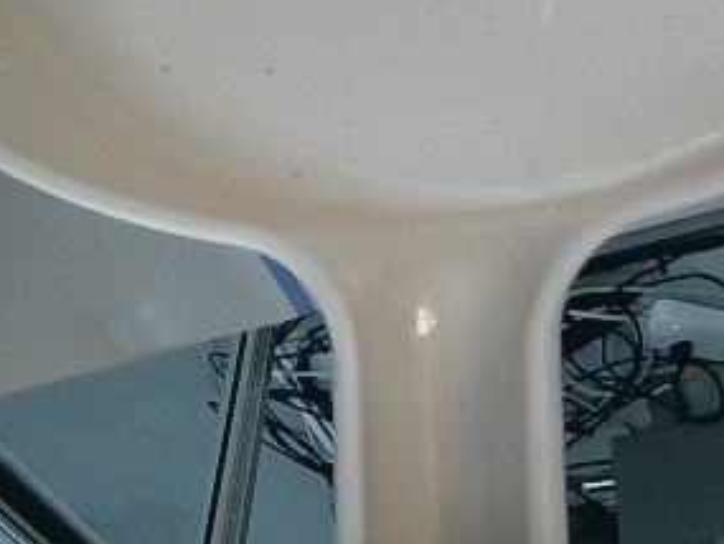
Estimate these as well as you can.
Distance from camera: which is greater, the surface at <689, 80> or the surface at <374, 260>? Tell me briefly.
My answer is the surface at <689, 80>.
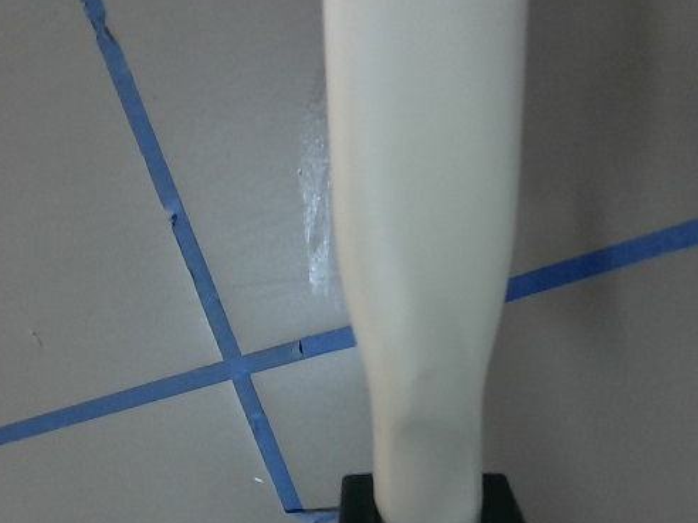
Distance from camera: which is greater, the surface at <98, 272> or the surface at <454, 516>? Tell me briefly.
My answer is the surface at <98, 272>.
